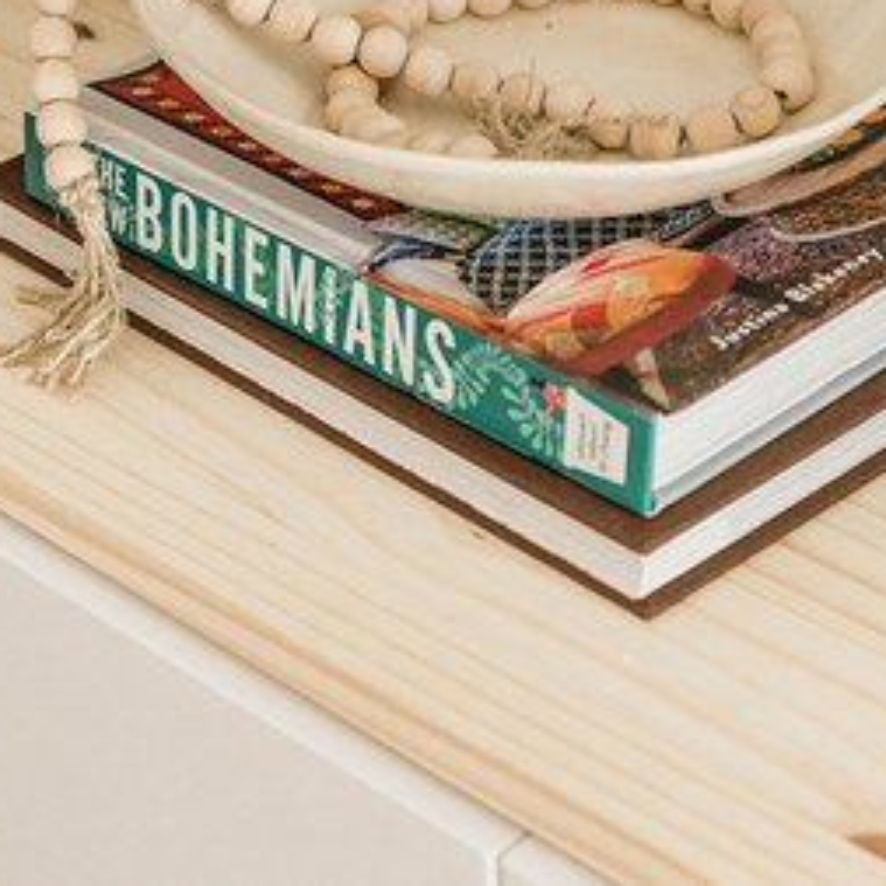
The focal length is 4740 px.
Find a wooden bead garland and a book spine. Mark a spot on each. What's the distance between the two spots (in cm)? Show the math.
Wooden bead garland: pixel (386, 61), depth: about 168.2 cm
Book spine: pixel (369, 323), depth: about 157.4 cm
Offset in the image plane: about 8.4 cm
Depth offset = 168.2 - 157.4 = 10.8 cm
Distance = sqrt(offset in the image plane^2 + depth offset^2) = sqrt(8.4^2 + 10.8^2) = 13.7 cm
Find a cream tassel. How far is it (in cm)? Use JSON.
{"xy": [75, 302], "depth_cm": 163.8}
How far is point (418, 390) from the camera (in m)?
1.571
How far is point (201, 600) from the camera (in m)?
1.534
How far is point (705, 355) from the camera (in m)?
1.531
